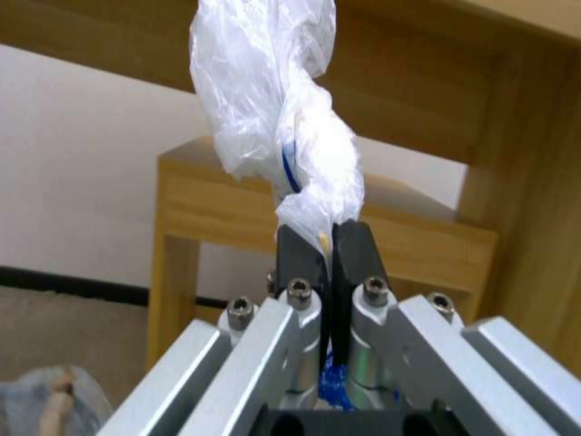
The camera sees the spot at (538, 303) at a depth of 49.6 cm.
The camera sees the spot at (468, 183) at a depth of 69.9 cm.
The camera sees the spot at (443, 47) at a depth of 61.3 cm.
